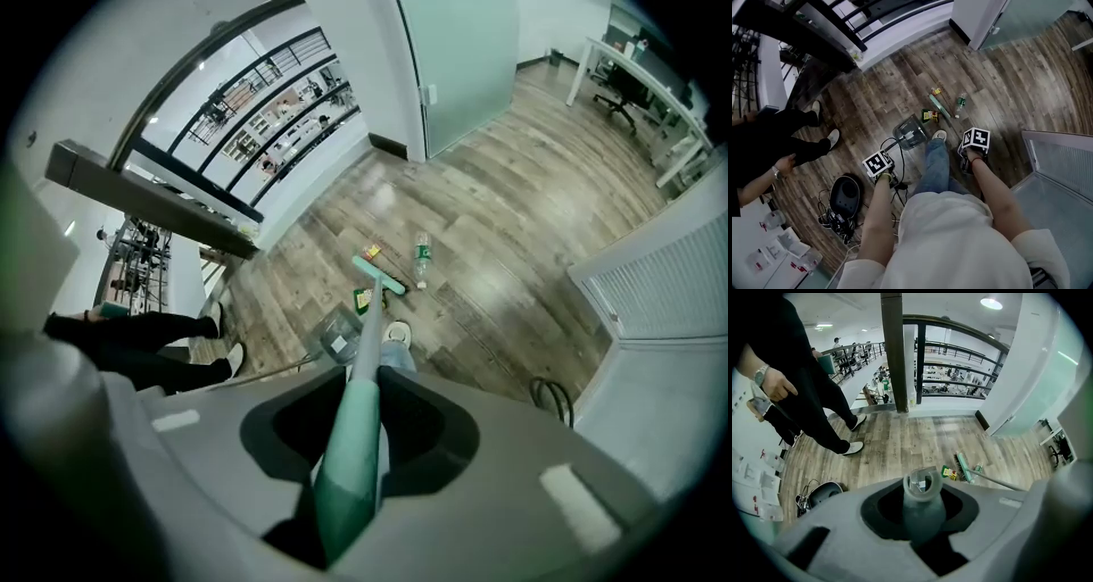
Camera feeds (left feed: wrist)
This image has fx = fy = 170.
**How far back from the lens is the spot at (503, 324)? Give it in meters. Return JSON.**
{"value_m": 0.590}

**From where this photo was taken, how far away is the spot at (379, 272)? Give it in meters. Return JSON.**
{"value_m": 0.657}

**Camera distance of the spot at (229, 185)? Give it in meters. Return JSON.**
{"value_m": 0.732}

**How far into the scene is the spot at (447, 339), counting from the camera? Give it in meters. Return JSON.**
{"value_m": 0.655}

